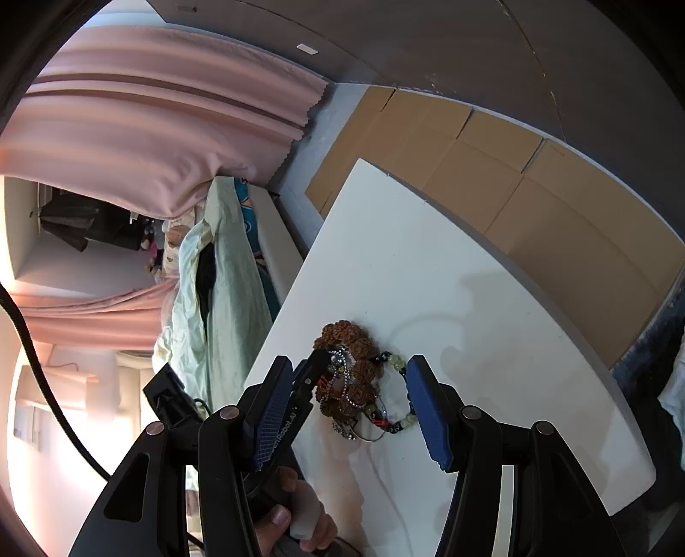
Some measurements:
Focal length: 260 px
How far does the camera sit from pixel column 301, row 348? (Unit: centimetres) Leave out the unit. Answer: 30.9
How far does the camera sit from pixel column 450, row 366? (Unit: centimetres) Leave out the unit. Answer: 15.8
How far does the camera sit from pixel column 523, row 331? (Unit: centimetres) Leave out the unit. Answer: 12.1
